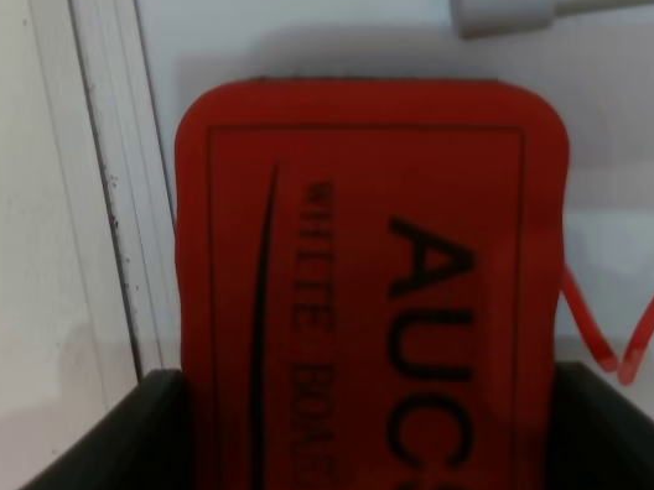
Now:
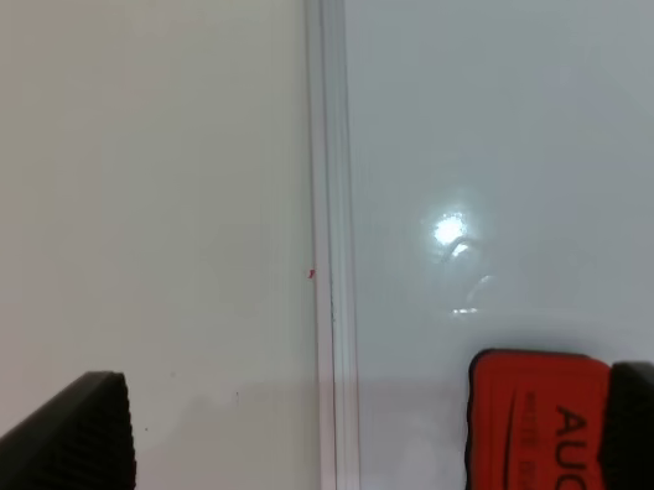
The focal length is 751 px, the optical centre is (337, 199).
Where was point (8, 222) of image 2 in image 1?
out of view
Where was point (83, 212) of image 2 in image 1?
out of view
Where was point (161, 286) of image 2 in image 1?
out of view
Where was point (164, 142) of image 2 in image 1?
out of view
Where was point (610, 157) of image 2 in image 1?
out of view
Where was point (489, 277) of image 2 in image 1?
out of view
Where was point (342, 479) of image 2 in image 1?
out of view
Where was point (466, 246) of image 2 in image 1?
out of view
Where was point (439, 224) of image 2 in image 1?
out of view
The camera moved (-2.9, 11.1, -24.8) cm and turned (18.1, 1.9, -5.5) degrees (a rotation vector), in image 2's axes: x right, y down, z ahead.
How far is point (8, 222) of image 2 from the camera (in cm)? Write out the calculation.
In image 1: out of view, so can't triangulate
Estimated depth ~ 32.7 cm
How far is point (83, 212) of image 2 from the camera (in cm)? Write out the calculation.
In image 1: out of view, so can't triangulate
Estimated depth ~ 32.8 cm
